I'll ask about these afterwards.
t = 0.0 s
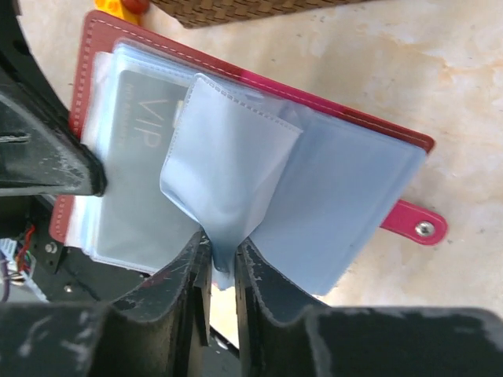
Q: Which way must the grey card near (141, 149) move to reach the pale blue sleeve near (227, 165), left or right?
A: right
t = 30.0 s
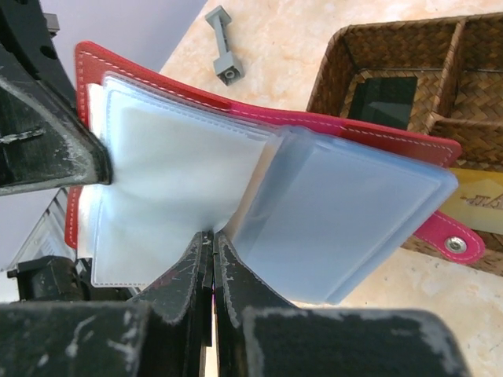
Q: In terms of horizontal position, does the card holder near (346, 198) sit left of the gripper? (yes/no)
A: No.
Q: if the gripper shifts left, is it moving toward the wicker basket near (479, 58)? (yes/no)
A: No.
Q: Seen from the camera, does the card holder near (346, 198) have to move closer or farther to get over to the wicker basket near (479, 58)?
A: farther
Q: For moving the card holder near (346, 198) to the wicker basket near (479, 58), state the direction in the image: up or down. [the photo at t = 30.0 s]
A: up
